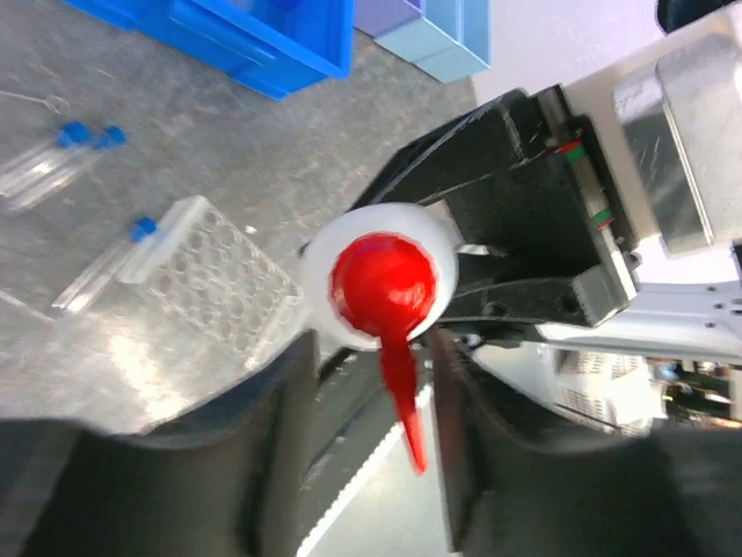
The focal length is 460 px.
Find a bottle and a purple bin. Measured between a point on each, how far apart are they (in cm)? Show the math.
Bottle: at (81, 159), depth: about 29.6 cm
Purple bin: at (377, 16), depth: about 46.8 cm
Gap across the image: about 27.5 cm
Depth gap = 46.8 - 29.6 = 17.2 cm
Total distance = sqrt(gap across the image^2 + depth gap^2) = sqrt(27.5^2 + 17.2^2) = 32.4 cm
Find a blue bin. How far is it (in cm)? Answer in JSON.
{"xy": [276, 46], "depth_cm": 31.4}
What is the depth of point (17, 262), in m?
0.270
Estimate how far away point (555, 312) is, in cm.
16.5
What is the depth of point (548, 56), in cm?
66.2
